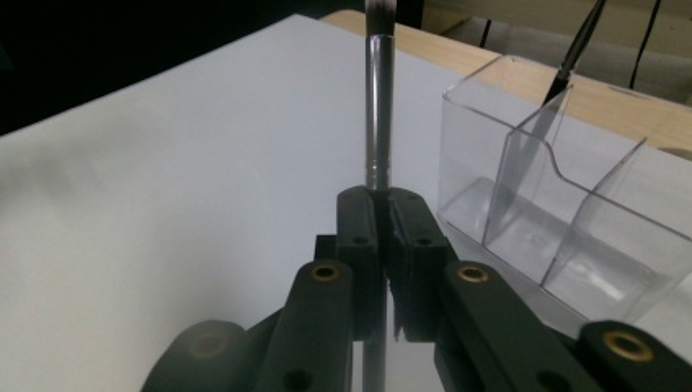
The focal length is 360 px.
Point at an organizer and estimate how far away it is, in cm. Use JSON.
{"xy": [568, 196], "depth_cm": 16.1}
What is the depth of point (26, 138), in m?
0.43
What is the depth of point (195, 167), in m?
0.34
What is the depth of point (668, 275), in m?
0.15
